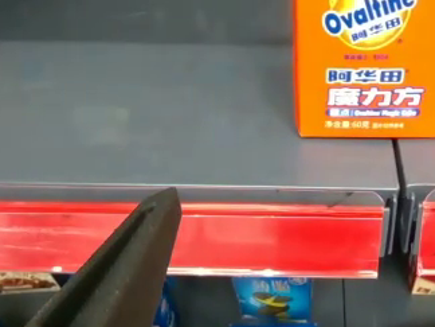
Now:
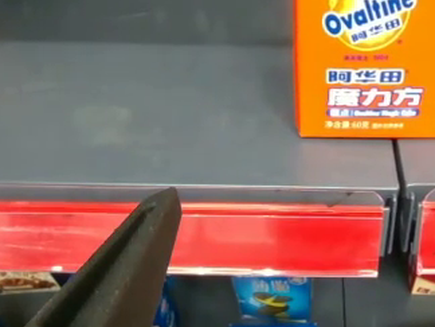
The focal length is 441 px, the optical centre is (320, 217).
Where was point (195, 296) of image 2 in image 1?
[195, 296]
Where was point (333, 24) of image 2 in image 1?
[333, 24]
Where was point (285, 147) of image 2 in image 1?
[284, 147]
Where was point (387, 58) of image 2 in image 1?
[387, 57]
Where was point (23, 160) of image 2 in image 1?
[21, 160]
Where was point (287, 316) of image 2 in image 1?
[288, 316]
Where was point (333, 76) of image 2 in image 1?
[333, 75]
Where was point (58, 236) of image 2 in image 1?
[56, 236]
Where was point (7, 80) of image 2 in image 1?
[6, 79]
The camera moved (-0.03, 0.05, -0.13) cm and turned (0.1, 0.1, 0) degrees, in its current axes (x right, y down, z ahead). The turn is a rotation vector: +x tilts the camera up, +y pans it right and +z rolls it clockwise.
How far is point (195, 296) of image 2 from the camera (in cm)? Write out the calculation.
In image 1: (195, 296)
Lens distortion: small
Without the rotation = (195, 296) rotated by (-0.1, -0.1, 0) degrees = (194, 297)
Disparity in x = 194 - 195 = -1 px, too small to triangulate
Depth ≈ 63.8 cm
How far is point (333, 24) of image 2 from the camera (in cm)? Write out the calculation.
In image 1: (333, 24)
Lens distortion: small
Without the rotation = (333, 24) rotated by (-0.1, -0.1, 0) degrees = (332, 25)
Disparity in x = 332 - 333 = -1 px, too small to triangulate
Depth ≈ 20.2 cm
